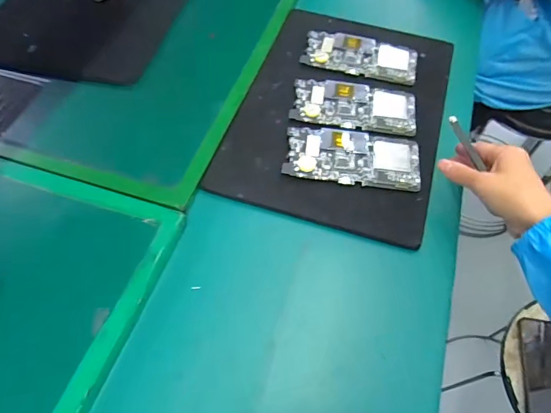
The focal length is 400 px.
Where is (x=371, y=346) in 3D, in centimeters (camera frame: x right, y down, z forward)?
(9.2, 13.4, 37.5)

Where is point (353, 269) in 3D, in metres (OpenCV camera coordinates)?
(0.081, 0.065, 0.409)

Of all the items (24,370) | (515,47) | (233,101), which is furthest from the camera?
(515,47)

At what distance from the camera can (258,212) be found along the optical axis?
0.436 m

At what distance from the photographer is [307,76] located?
1.733 feet

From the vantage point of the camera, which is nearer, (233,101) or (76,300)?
(76,300)

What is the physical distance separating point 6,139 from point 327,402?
466mm

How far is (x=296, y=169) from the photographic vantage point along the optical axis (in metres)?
0.449

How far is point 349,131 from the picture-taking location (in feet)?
1.563

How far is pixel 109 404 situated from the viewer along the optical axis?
13.28 inches

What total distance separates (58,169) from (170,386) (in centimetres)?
27.1

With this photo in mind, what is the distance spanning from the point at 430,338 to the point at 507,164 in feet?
0.591

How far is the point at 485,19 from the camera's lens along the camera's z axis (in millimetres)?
655

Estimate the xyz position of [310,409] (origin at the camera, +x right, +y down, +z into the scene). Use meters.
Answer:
(0.031, 0.178, 0.346)

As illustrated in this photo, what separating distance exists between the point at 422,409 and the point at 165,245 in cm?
28.3

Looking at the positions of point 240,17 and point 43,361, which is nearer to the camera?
point 43,361

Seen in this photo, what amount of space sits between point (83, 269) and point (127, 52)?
1.210ft

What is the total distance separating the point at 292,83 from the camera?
0.523 metres

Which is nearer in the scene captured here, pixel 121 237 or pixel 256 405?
pixel 256 405

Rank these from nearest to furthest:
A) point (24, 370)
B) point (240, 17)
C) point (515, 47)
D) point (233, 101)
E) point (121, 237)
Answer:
point (24, 370) → point (121, 237) → point (233, 101) → point (240, 17) → point (515, 47)

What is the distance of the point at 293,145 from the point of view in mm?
467

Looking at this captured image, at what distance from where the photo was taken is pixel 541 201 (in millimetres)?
339
